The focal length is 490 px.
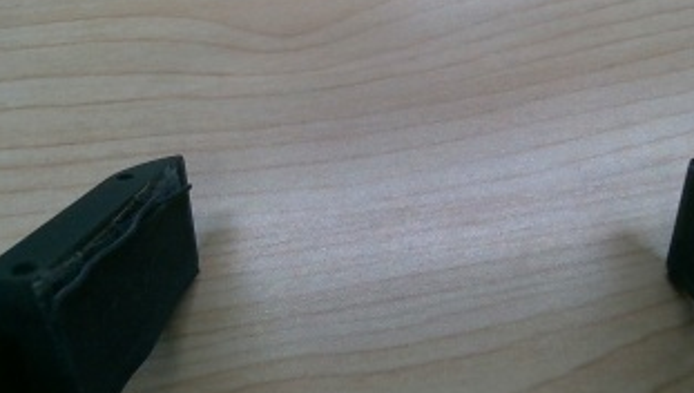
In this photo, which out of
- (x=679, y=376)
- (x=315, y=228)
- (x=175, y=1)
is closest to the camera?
(x=679, y=376)

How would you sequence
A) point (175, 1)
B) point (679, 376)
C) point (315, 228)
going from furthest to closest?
point (175, 1) → point (315, 228) → point (679, 376)

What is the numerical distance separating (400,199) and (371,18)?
51mm

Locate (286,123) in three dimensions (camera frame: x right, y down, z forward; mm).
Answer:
(-14, -17, 116)

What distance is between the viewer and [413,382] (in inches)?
3.69

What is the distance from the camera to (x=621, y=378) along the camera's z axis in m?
0.09

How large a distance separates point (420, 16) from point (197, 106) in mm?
61

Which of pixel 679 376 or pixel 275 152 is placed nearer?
pixel 679 376

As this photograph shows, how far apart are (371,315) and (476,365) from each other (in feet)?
0.07

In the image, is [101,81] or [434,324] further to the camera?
[101,81]

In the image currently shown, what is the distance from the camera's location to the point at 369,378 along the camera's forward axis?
9.5 centimetres

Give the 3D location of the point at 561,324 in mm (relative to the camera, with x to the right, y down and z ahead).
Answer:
(43, 25, 94)

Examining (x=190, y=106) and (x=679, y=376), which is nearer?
(x=679, y=376)

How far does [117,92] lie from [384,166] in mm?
70

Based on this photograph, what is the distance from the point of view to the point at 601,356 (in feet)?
0.30

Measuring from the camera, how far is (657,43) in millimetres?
114

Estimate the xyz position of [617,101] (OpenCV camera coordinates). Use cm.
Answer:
(6.5, -2.3, 11.0)

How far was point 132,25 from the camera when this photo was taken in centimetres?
13.0

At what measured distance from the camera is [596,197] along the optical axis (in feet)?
0.34

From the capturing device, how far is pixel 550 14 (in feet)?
0.39

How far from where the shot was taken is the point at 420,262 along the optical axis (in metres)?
0.10

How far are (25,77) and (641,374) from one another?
0.502 ft
